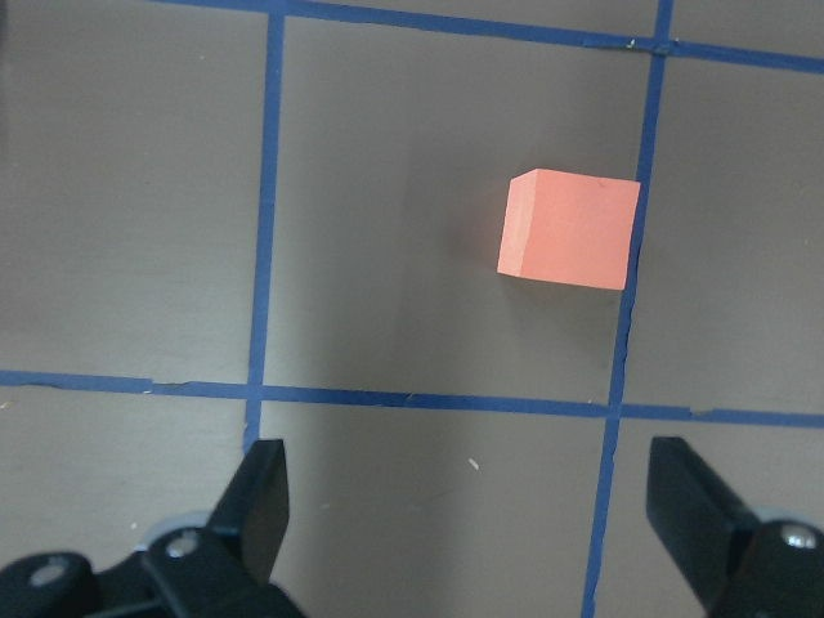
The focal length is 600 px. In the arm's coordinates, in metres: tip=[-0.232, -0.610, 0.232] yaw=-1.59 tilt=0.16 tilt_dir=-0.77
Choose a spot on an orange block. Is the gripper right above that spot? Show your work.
Orange block: pixel (568, 225)
Going straight down, the gripper lands at: (409, 335)
Gap right in the picture ≈ 0.085 m
Gap up in the picture ≈ 0.067 m
Picture right, in the arm's axes = (cos(yaw), sin(yaw)) = (cos(-1.59), sin(-1.59)) = (-0.019, -1.000)
Picture up, in the arm's axes = (-sin(yaw), cos(yaw)) = (1.000, -0.019)
Move = gap right × picture right + gap up × picture up = 0.085 × (-0.019, -1.000) + 0.067 × (1.000, -0.019) = (0.065, -0.086) m
New position = tip + move = (-0.232, -0.610) + (0.065, -0.086) = (-0.167, -0.696) m
Distance to move = √(0.065² + (-0.086)²) = 0.108 m
Lined up (within 0.02 m)? 0.108 ≥ 0.02, so no
